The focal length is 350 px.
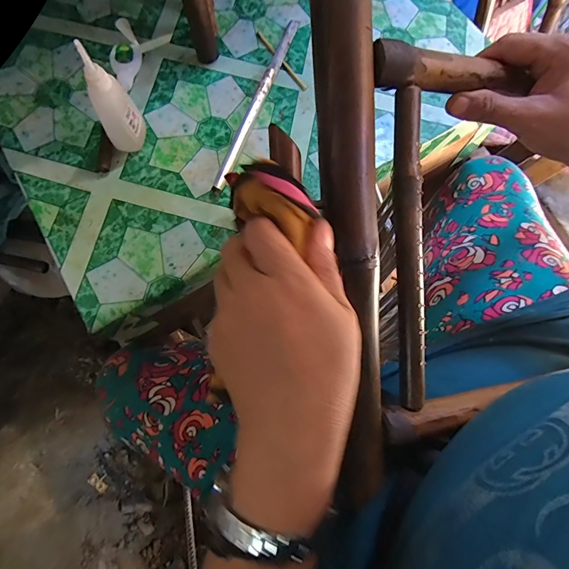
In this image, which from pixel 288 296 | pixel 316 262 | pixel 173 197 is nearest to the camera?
pixel 288 296

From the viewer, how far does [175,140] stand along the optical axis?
0.370 meters

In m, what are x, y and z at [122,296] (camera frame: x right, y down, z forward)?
(-0.150, 0.012, 0.321)

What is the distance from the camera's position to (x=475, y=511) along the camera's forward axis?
18.1cm

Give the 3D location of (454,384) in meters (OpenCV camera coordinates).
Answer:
(0.157, 0.092, 0.321)

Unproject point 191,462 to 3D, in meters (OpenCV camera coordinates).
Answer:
(-0.099, 0.191, 0.373)

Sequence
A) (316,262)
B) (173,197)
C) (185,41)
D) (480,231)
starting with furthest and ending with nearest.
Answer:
(480,231)
(185,41)
(173,197)
(316,262)

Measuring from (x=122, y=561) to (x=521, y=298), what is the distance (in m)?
0.842

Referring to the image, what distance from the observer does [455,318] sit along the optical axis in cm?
41.2

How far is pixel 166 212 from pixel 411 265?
0.236 m

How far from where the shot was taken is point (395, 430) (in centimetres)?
25.6

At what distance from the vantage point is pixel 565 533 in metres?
0.152

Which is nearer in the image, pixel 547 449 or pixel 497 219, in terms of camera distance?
pixel 547 449

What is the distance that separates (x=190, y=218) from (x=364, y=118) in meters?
0.194

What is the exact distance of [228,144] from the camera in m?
0.369

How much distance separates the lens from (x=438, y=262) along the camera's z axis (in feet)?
1.519

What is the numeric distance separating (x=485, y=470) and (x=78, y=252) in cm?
36.5

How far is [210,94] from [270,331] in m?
0.324

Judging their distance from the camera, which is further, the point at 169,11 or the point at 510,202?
the point at 510,202

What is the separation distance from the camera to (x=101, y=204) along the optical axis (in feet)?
1.135

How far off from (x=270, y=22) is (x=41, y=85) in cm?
27.0

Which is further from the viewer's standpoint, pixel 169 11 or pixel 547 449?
pixel 169 11

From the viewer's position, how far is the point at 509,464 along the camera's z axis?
0.194 metres
